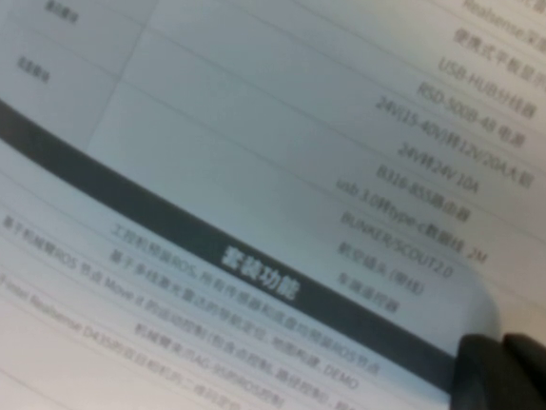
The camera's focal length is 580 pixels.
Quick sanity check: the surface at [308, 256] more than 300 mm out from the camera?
No
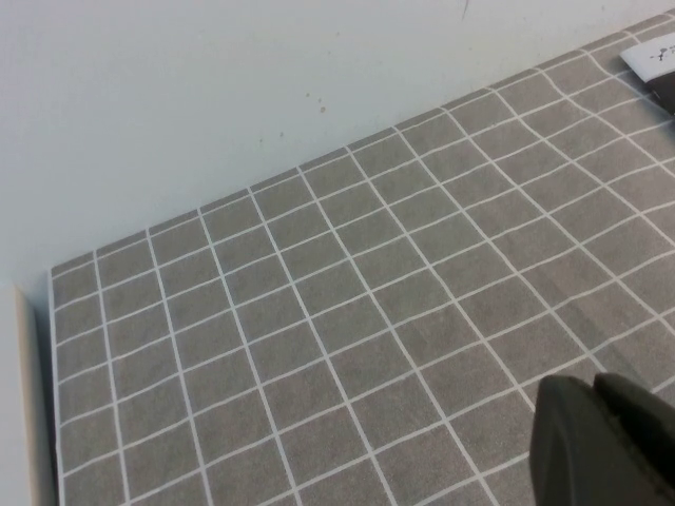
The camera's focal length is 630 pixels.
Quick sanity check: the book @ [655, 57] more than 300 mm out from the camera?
Yes
